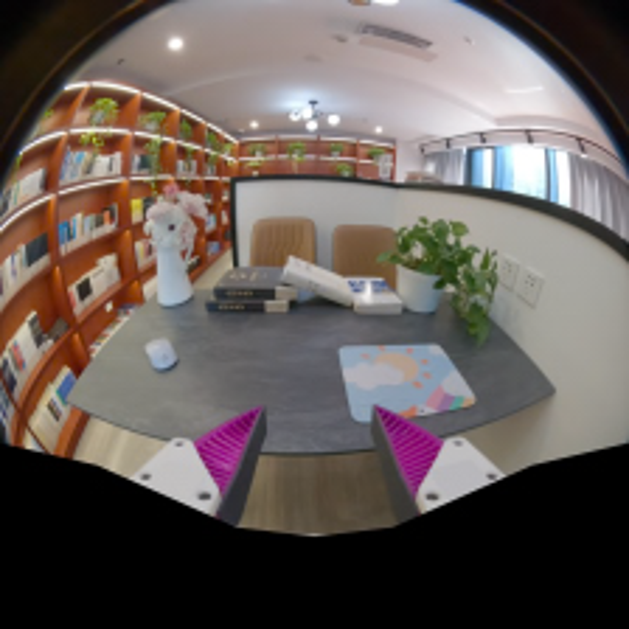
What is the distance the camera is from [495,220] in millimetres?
616

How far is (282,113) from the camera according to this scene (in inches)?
108.12

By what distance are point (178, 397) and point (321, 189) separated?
149.5 centimetres

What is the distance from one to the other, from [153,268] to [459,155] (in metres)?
4.496

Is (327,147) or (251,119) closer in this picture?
(251,119)

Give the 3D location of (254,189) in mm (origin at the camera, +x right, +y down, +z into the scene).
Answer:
(-408, -829, 1457)

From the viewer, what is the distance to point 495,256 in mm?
638

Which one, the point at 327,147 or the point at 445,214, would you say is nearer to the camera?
the point at 445,214

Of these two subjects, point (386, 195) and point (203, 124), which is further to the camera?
point (203, 124)

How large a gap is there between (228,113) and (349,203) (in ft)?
9.022

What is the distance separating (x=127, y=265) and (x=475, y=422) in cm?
228.4

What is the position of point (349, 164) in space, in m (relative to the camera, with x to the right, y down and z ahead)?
(0.667, -2.909, 4.117)

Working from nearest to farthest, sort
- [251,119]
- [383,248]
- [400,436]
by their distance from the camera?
[400,436] < [383,248] < [251,119]

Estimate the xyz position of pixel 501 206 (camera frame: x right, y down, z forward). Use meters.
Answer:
(0.615, -0.355, 0.570)

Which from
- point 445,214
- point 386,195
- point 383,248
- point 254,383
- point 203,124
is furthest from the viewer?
point 203,124

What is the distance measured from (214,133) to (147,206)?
208.6 cm

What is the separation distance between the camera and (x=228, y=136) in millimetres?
3291

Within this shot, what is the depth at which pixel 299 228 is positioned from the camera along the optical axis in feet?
4.861

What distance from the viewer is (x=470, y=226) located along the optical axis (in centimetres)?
77.5

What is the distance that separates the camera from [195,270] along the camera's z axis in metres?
2.990

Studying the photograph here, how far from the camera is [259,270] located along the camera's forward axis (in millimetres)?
757

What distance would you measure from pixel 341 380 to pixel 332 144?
16.046 feet

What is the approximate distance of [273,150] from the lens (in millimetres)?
3964
